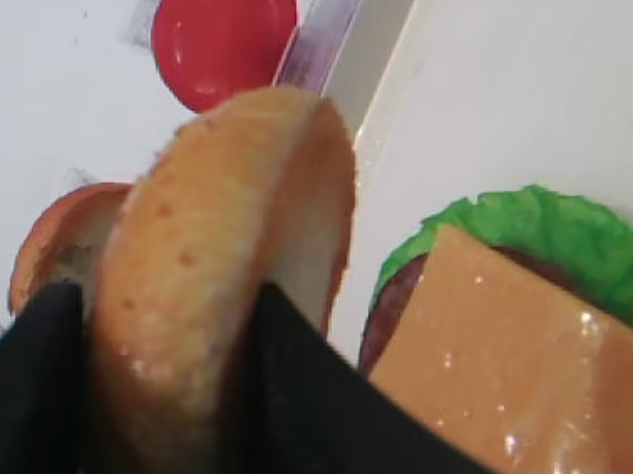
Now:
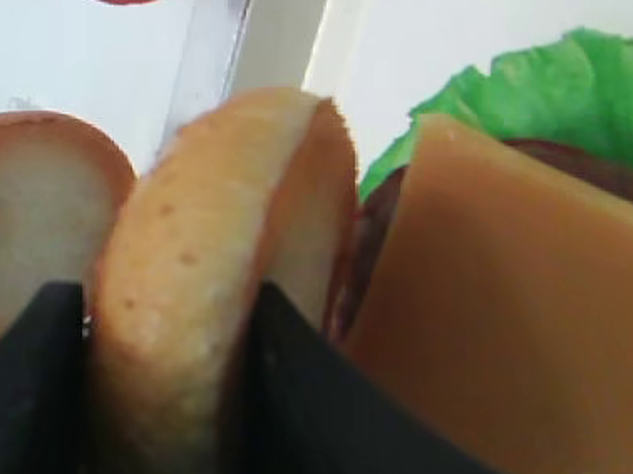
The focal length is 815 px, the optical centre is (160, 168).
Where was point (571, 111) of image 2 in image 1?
[525, 232]
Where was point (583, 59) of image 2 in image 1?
[535, 202]
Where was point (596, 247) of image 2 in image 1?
[540, 311]
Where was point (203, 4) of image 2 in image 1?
hidden
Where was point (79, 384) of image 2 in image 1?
on the gripper
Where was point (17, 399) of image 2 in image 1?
on the gripper
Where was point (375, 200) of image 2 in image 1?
[401, 275]
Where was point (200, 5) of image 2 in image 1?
hidden
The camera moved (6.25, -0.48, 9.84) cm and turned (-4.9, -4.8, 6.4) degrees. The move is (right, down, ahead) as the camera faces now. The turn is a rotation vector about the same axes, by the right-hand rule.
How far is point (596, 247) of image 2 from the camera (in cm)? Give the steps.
Same point in image 1: (540, 311)
Lens distortion: small
With the camera's turn undone = (540, 311) rotated by (4.9, 4.8, -6.4) degrees = (633, 196)
Disparity in y = 196 - 247 = -51 px
Pixels from centre = 196 - 168 = 28 px
Depth = (focal length × move down - pixels from centre × move ahead) / disparity = (815 × (-0.48) - 28 × 9.84) / (-51) = (-391.2 - 275.52) / (-51) = -666.72 / (-51) = 13.1 cm
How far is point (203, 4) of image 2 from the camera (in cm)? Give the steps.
Same point in image 1: hidden, so can't triangulate
Depth ≈ 27.1 cm
